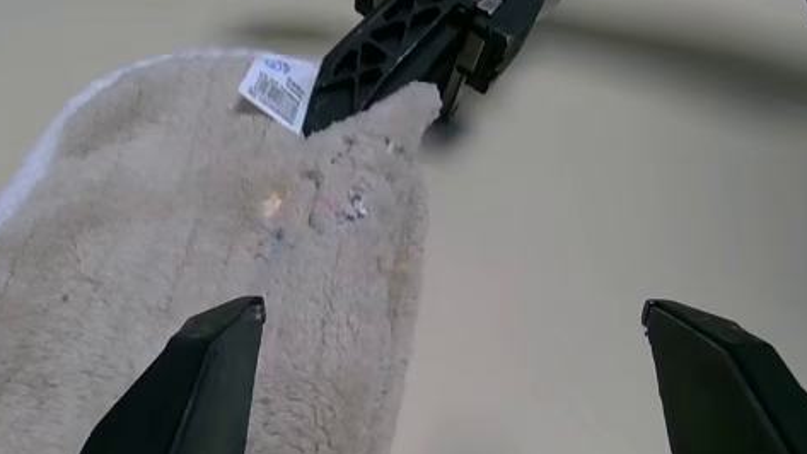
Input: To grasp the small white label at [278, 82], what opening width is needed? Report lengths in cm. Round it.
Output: 2 centimeters.
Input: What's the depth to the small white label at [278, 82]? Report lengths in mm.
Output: 236 millimeters.
